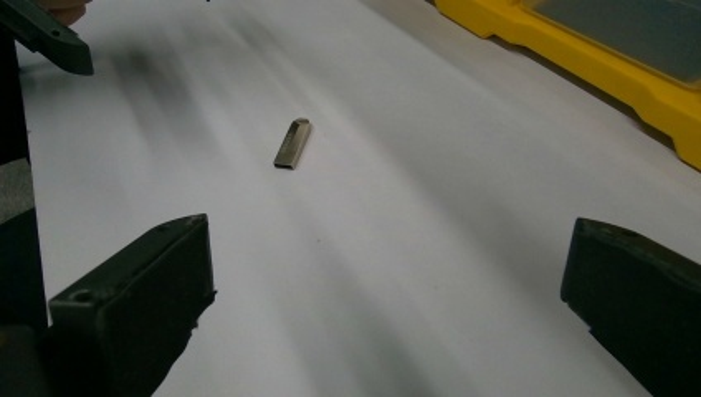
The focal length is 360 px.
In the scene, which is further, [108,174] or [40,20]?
[108,174]

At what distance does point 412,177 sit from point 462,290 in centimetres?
6.7

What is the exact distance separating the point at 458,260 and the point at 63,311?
0.491ft

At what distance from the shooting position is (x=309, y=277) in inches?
6.85

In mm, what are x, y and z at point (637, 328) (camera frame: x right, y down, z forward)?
(57, 26, 70)

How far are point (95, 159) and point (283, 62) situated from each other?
149mm

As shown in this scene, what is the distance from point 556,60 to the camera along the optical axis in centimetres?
22.2

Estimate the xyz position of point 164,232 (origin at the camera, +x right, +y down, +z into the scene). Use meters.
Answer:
(-0.039, 0.007, 0.076)

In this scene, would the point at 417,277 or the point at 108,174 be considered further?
the point at 108,174

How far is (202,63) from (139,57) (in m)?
0.07

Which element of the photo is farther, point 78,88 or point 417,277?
point 78,88

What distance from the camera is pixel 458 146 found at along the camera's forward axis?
0.21 meters

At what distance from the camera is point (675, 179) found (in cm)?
17.8

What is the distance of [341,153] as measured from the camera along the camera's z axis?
0.710ft

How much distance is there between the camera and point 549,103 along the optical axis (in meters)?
0.22

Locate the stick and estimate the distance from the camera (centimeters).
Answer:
[293, 143], 22.1 centimeters

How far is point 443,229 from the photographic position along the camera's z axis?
0.18 meters

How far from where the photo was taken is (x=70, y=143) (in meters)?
0.26
